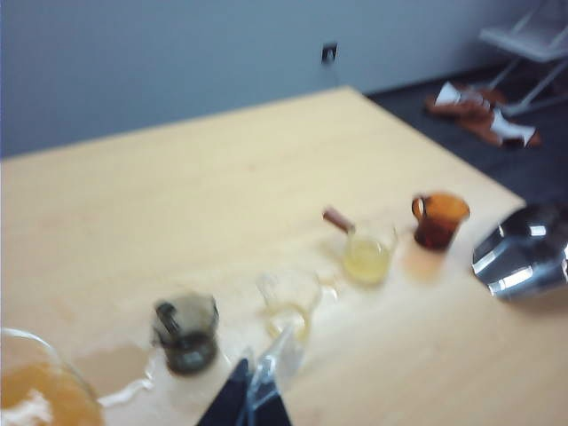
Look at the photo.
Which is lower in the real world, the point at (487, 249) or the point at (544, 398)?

The point at (544, 398)

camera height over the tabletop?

380 millimetres

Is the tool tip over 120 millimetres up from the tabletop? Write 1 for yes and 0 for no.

1

